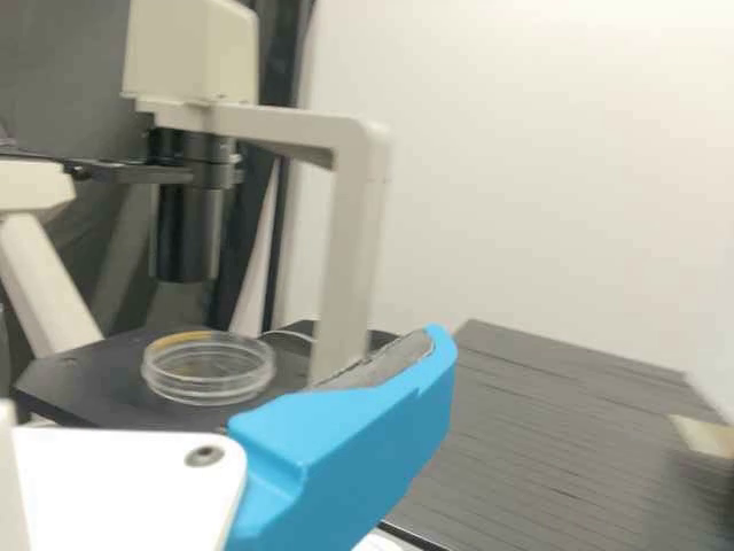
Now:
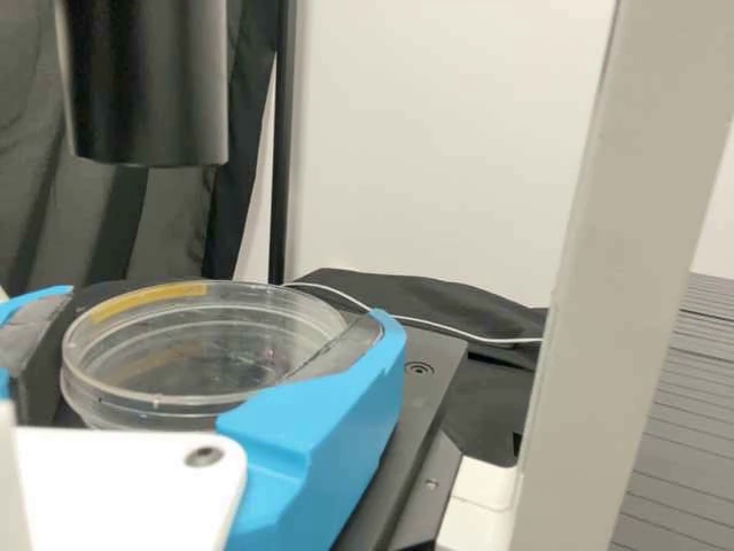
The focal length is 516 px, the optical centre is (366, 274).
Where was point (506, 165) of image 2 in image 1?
[441, 302]
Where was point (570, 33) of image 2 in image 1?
[482, 213]
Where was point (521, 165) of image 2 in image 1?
[452, 302]
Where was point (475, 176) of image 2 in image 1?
[419, 308]
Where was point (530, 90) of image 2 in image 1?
[456, 249]
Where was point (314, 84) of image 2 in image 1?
[304, 233]
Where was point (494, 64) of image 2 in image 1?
[431, 230]
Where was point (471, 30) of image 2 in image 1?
[415, 206]
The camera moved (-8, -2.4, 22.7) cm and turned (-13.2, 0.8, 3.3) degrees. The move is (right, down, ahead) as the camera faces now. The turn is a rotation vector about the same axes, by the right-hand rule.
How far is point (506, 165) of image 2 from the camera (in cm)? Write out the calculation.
In image 1: (441, 302)
Lens distortion: small
Without the rotation = (441, 302) rotated by (13.2, -0.8, -3.3) degrees = (433, 178)
Disparity in x = 433 - 506 = -73 px
Pixels from centre = 433 - 366 = 67 px
Depth = (focal length × move right - pixels from centre × move ahead) / disparity = (516 × (-8) - 67 × 22.7) / (-73) = (-4128 - 1520.9) / (-73) = -5648.9 / (-73) = 77.4 cm
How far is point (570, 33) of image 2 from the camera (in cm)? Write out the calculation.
In image 1: (482, 213)
Lens distortion: small
Without the rotation = (482, 213) rotated by (13.2, -0.8, -3.3) degrees = (473, 80)
Disparity in x = 473 - 570 = -97 px
Pixels from centre = 473 - 366 = 107 px
Depth = (focal length × move right - pixels from centre × move ahead) / disparity = (516 × (-8) - 107 × 22.7) / (-97) = (-4128 - 2428.9) / (-97) = -6556.9 / (-97) = 67.6 cm
